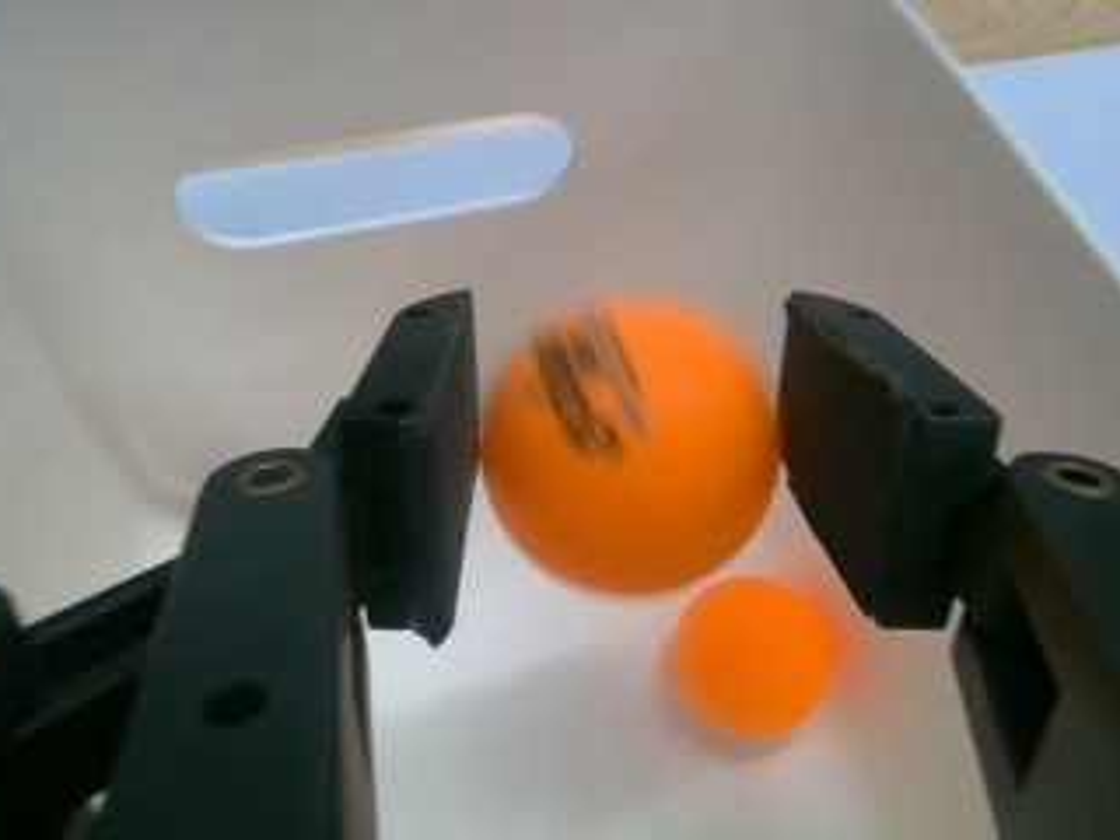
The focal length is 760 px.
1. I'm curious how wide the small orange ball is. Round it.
0.04 m
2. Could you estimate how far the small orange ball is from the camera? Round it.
0.19 m
